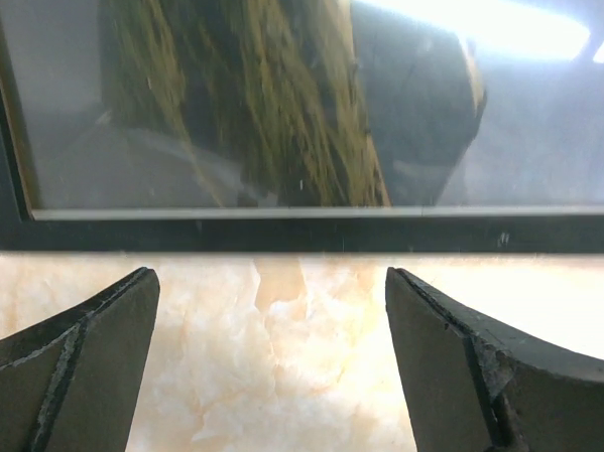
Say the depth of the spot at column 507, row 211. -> Somewhere near 9.4in.
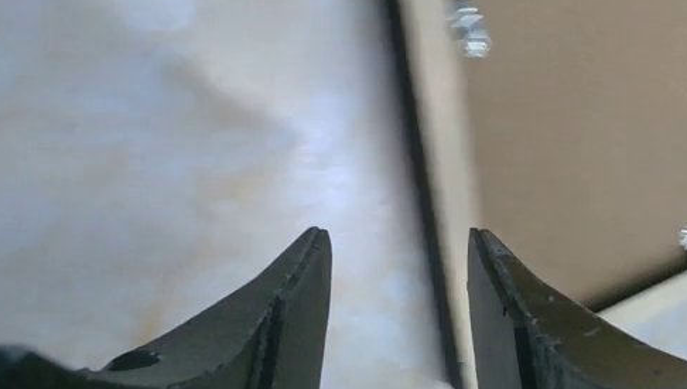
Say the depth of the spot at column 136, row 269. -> Somewhere near 8.0in.
